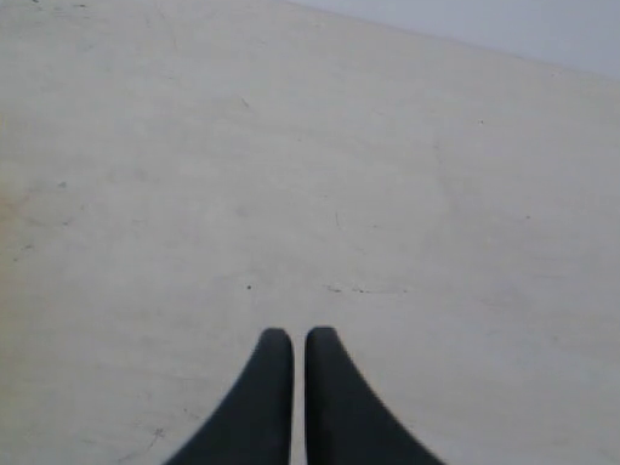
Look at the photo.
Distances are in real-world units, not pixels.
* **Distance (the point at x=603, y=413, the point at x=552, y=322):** 0.060 metres
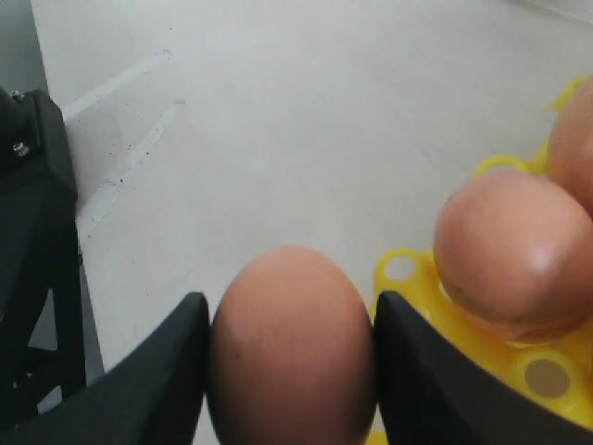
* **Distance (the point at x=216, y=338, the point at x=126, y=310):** 0.144 metres
